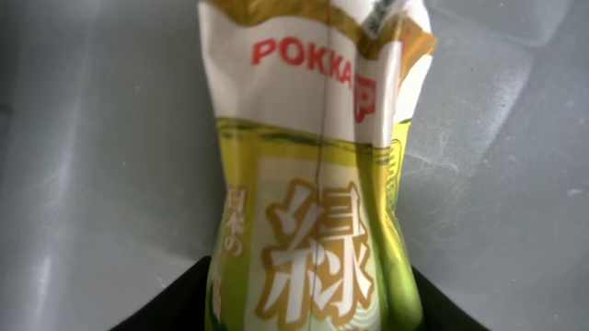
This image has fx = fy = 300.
The spot at pixel column 571, row 196 is at a depth of 0.088 m.
The spot at pixel column 404, row 222 and the spot at pixel column 452, row 142 sit about 0.028 m from each other.
From where the picture was taken, the spot at pixel column 253, row 25 is about 0.066 m away.
From the camera's viewpoint, the closer of the spot at pixel column 404, row 222 and the spot at pixel column 223, row 248 is the spot at pixel column 223, row 248.
